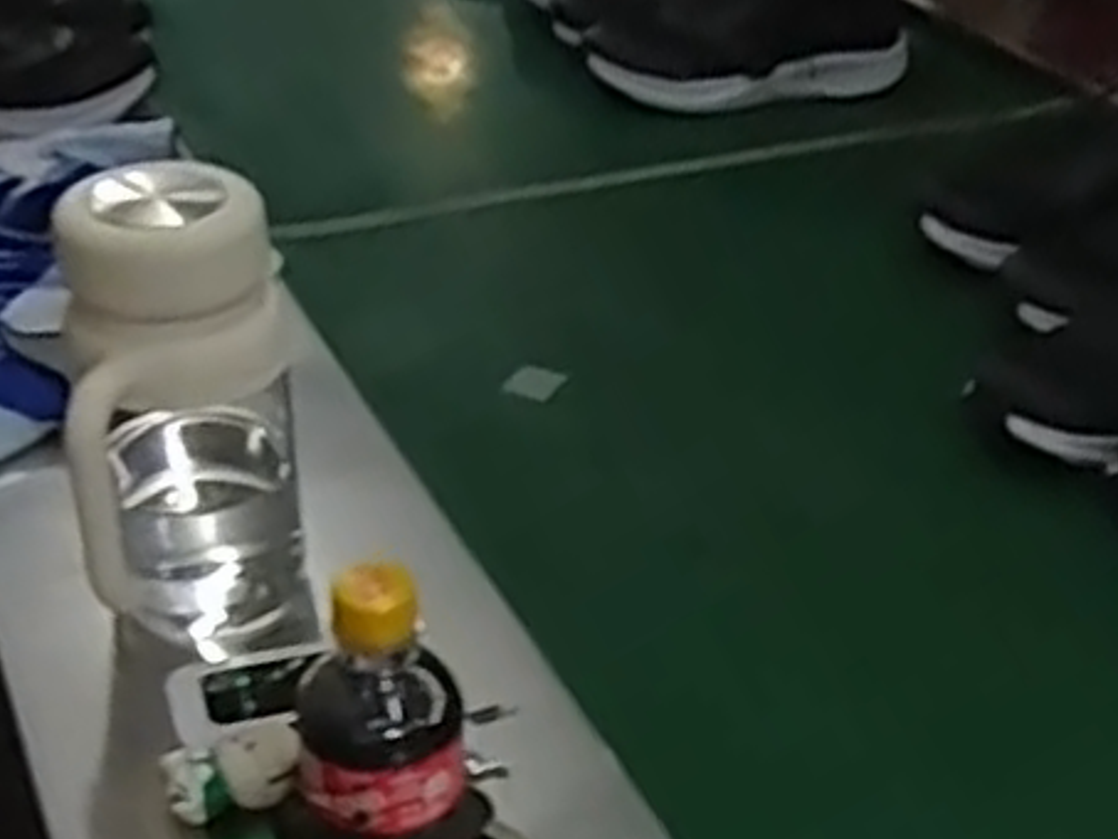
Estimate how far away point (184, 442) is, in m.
0.669
